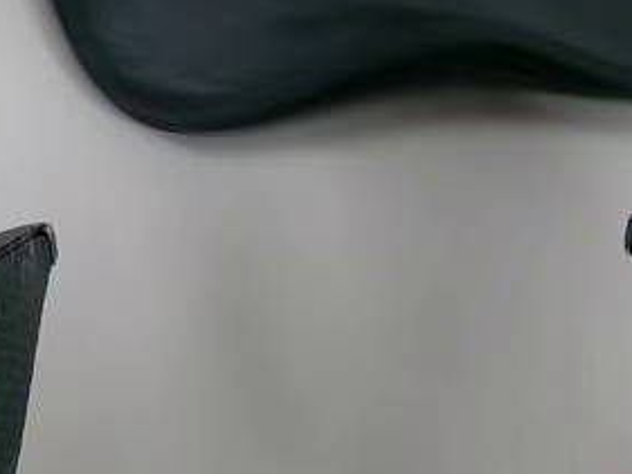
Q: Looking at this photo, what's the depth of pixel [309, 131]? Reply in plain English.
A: From the lens, pixel [309, 131] is about 21.8cm away.
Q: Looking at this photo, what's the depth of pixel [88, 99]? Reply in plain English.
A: From the lens, pixel [88, 99] is about 21.2cm away.
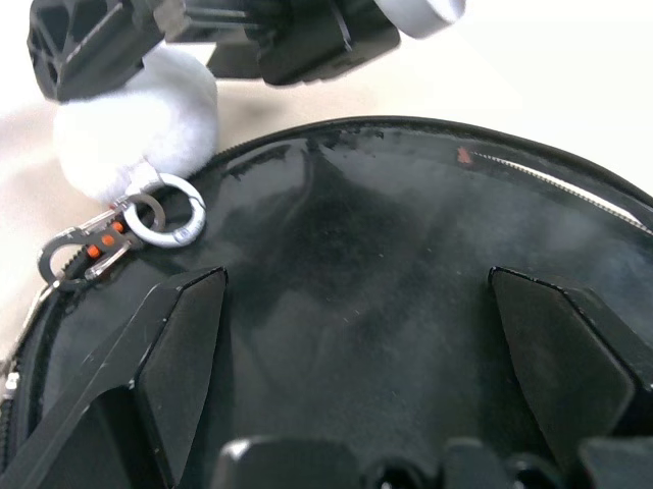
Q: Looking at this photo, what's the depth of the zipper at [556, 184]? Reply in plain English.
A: From the lens, the zipper at [556, 184] is about 12.1cm away.
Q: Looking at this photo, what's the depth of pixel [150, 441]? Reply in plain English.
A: From the lens, pixel [150, 441] is about 6.1cm away.
